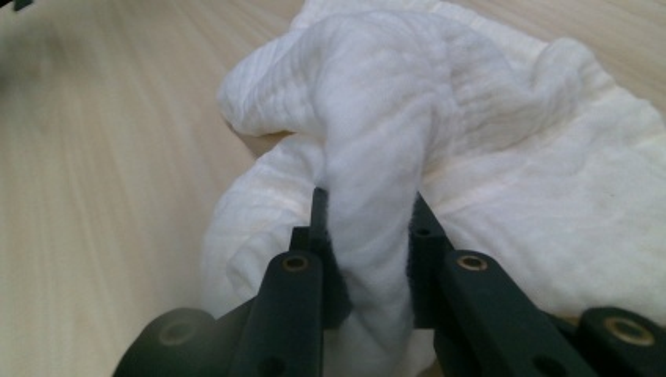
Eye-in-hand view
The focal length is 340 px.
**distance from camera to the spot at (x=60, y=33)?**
28.5 cm

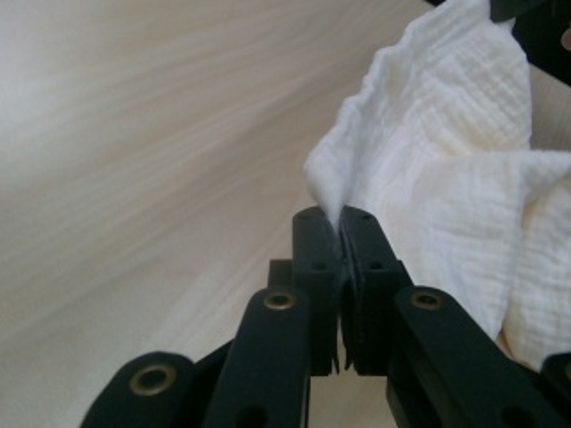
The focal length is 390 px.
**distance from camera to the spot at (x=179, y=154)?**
23.1 cm

